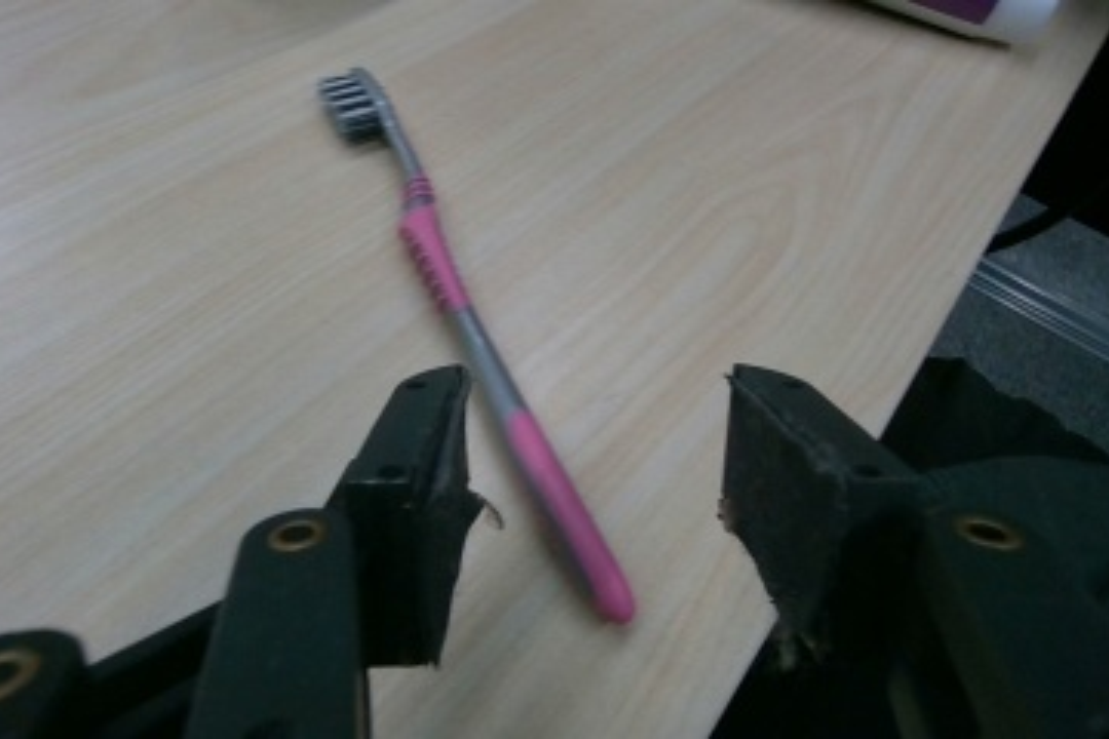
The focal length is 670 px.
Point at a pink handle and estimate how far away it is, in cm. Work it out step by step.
Pixel: (614, 605)
Edges: (515, 412), (625, 619)
Size in pixels = sqrt((625 - 515)^2 + (619 - 412)^2) = 234 px
True size ≈ 4.9 cm
Depth = focal length * true size / size in pixels = 670 * 4.9 / 234 = 14.0 cm
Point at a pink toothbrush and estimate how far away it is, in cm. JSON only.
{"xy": [352, 96], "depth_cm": 20.8}
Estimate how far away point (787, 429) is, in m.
0.08
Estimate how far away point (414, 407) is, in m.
0.09
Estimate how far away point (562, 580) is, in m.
0.14
